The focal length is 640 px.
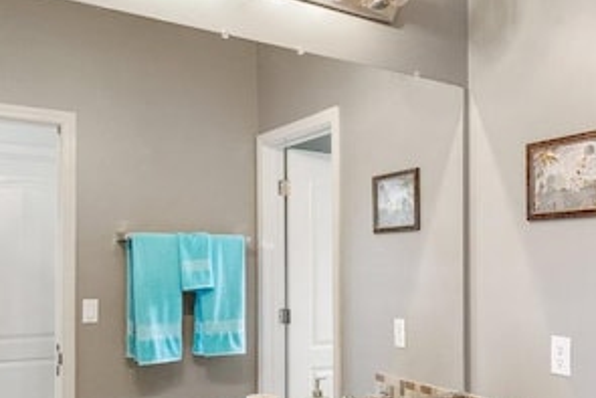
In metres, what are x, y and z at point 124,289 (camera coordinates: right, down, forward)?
(-0.43, 0.23, 1.65)

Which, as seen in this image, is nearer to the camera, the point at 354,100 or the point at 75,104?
the point at 75,104

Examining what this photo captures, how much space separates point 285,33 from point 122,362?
1.00m

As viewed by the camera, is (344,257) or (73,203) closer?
(73,203)

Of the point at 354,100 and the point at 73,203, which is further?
the point at 354,100

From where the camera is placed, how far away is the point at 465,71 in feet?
7.09

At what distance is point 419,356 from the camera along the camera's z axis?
6.68 feet

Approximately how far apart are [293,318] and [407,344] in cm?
42

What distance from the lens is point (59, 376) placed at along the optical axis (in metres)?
1.55

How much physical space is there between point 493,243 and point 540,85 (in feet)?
1.66

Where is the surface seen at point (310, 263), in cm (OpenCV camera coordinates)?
(4, 20, 194)

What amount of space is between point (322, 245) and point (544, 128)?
754mm

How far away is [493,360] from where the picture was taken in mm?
1967

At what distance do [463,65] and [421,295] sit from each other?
0.79 meters

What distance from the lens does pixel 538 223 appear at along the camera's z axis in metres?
1.84

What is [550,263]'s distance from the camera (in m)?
1.79

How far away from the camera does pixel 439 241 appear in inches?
82.4

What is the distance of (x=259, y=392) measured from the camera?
1744mm

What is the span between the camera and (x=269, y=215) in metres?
1.87

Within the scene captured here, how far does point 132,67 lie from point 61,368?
75 centimetres

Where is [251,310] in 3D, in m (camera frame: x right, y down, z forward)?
(-0.13, 0.32, 1.80)
